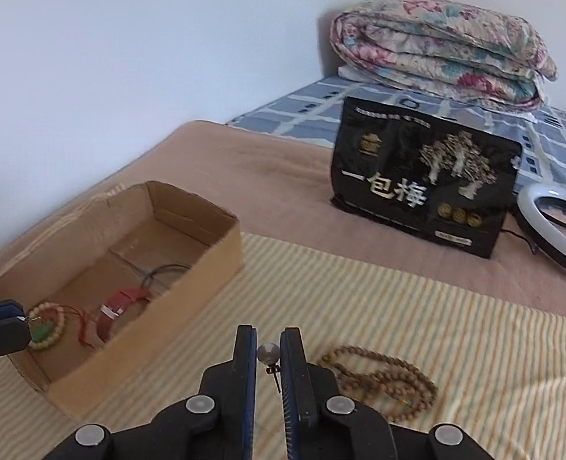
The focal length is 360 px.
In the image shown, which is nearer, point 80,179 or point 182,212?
point 182,212

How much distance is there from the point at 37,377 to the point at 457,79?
3.953 feet

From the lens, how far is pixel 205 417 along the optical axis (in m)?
0.07

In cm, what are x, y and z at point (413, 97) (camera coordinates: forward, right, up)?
(99.1, 40.7, 41.1)

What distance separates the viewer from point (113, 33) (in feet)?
1.63

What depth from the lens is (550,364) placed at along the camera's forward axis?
0.852ft

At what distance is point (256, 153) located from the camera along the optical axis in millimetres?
624

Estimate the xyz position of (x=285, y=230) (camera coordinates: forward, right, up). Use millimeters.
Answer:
(448, 3, 0)

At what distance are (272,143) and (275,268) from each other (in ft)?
1.09

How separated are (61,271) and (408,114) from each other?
1.484ft

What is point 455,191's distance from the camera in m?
0.39

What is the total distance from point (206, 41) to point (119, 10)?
0.24 metres

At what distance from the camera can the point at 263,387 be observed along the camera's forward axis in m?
0.27

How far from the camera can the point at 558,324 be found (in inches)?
11.64

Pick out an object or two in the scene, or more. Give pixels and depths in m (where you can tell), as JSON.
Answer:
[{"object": "box", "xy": [224, 252], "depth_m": 0.344}, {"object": "cream bead bracelet", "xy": [46, 330]}]

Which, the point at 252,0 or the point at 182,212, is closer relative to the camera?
the point at 182,212

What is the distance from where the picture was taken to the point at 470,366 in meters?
0.27

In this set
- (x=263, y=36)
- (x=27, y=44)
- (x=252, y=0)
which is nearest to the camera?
(x=27, y=44)
